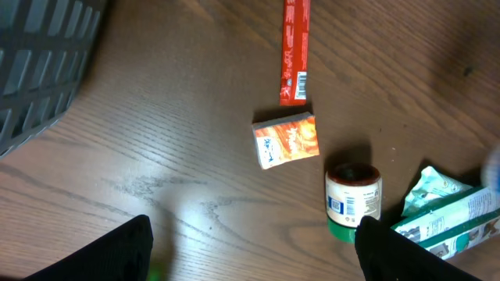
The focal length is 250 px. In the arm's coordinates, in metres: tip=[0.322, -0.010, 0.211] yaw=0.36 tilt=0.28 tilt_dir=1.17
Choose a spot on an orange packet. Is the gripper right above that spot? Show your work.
Orange packet: pixel (285, 136)
Going straight down, the gripper lands at: (215, 122)
Gap right in the image ≈ 0.077 m
Gap up in the image ≈ -0.012 m
Image right, in the arm's axes = (cos(yaw), sin(yaw)) = (cos(0.36), sin(0.36)) = (0.936, 0.352)
Image up, in the arm's axes = (-sin(yaw), cos(yaw)) = (-0.352, 0.936)
Move = gap right × image right + gap up × image up = 0.077 × (0.936, 0.352) + (-0.012) × (-0.352, 0.936) = (0.076, 0.016) m
New position = tip + move = (0.322, -0.010) + (0.076, 0.016) = (0.398, 0.006) m
Length of the move = √(0.076² + 0.016²) = 0.078 m
Lined up (within 0.02 m)? 0.078 ≥ 0.02, so no
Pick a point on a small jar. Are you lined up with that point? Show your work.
Small jar: pixel (353, 182)
Going straight down, the gripper lands at: (215, 122)
Gap right in the image ≈ 0.155 m
Gap up in the image ≈ -0.065 m
Image right, in the arm's axes = (cos(yaw), sin(yaw)) = (cos(0.36), sin(0.36)) = (0.936, 0.352)
Image up, in the arm's axes = (-sin(yaw), cos(yaw)) = (-0.352, 0.936)
Move = gap right × image right + gap up × image up = 0.155 × (0.936, 0.352) + (-0.065) × (-0.352, 0.936) = (0.168, -0.006) m
New position = tip + move = (0.322, -0.010) + (0.168, -0.006) = (0.490, -0.016) m
Length of the move = √(0.168² + (-0.006)²) = 0.168 m
Lined up (within 0.02 m)? 0.168 ≥ 0.02, so no
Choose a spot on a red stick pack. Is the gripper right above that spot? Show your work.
Red stick pack: pixel (291, 93)
Going straight down, the gripper lands at: (215, 122)
Gap right in the image ≈ 0.089 m
Gap up in the image ≈ 0.036 m
Image right, in the arm's axes = (cos(yaw), sin(yaw)) = (cos(0.36), sin(0.36)) = (0.936, 0.352)
Image up, in the arm's axes = (-sin(yaw), cos(yaw)) = (-0.352, 0.936)
Move = gap right × image right + gap up × image up = 0.089 × (0.936, 0.352) + 0.036 × (-0.352, 0.936) = (0.071, 0.065) m
New position = tip + move = (0.322, -0.010) + (0.071, 0.065) = (0.393, 0.055) m
Length of the move = √(0.071² + 0.065²) = 0.096 m
Lined up (within 0.02 m)? 0.096 ≥ 0.02, so no
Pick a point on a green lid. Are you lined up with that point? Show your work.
Green lid: pixel (342, 232)
Going straight down, the gripper lands at: (215, 122)
Gap right in the image ≈ 0.153 m
Gap up in the image ≈ -0.137 m
Image right, in the arm's axes = (cos(yaw), sin(yaw)) = (cos(0.36), sin(0.36)) = (0.936, 0.352)
Image up, in the arm's axes = (-sin(yaw), cos(yaw)) = (-0.352, 0.936)
Move = gap right × image right + gap up × image up = 0.153 × (0.936, 0.352) + (-0.137) × (-0.352, 0.936) = (0.191, -0.074) m
New position = tip + move = (0.322, -0.010) + (0.191, -0.074) = (0.513, -0.084) m
Length of the move = √(0.191² + (-0.074)²) = 0.205 m
Lined up (within 0.02 m)? 0.205 ≥ 0.02, so no
